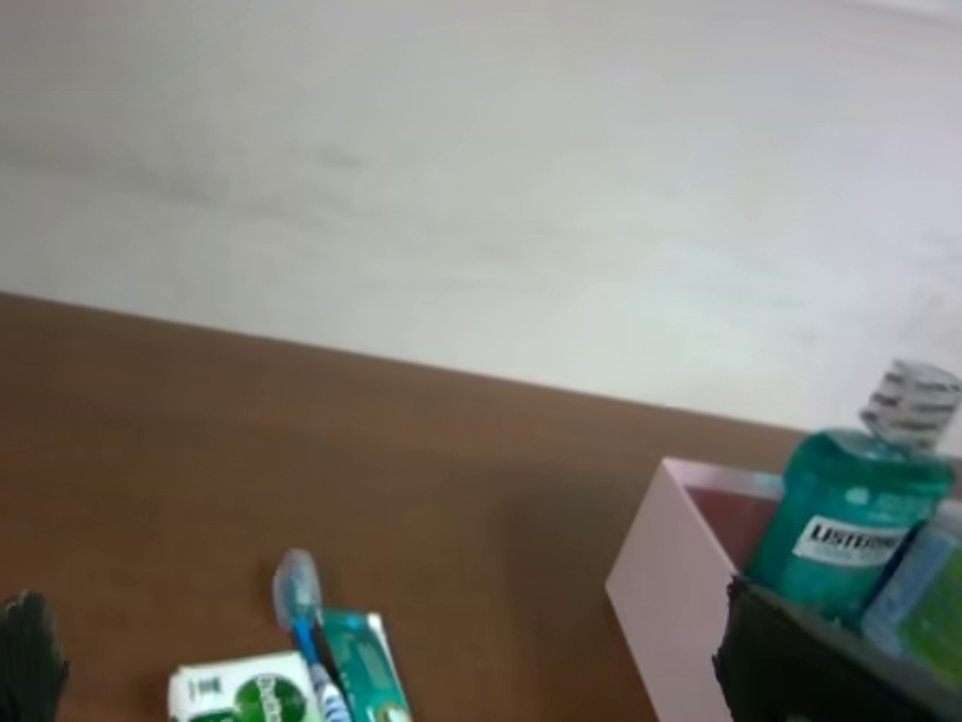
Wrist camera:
Which edge of the teal mouthwash bottle at pixel (867, 477), right or left as the camera sees it, should a person grab to hold it at the end farthest from the gripper?

Right

Of the two sideways gaps around the teal mouthwash bottle at pixel (867, 477), is the gap to the left border the smaller one?

No

